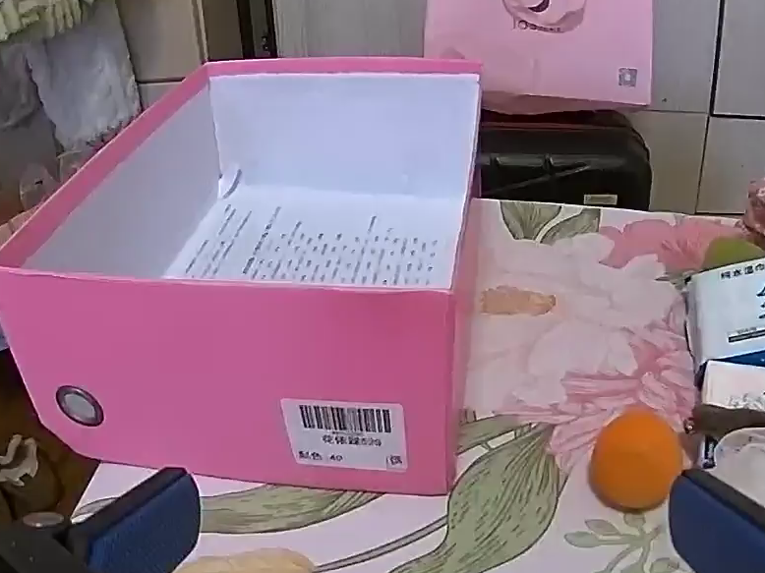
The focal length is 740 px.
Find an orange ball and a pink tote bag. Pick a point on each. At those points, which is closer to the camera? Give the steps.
Orange ball: at (637, 457), depth ≈ 29.1 cm
Pink tote bag: at (539, 13), depth ≈ 91.8 cm
Depths: 29.1 < 91.8
Closer: orange ball
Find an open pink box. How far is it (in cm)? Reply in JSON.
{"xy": [232, 368], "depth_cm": 27.5}
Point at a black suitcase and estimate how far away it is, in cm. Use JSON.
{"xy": [567, 159], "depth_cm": 93.1}
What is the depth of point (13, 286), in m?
0.265
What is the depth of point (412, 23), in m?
1.044
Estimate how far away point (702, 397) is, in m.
0.345
